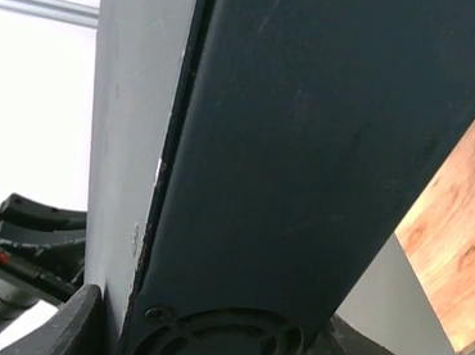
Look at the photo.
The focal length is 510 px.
What is the lateral distance, with direction, from the gripper tips to the round fan grille at (218, 351)?
4 millimeters right, approximately.
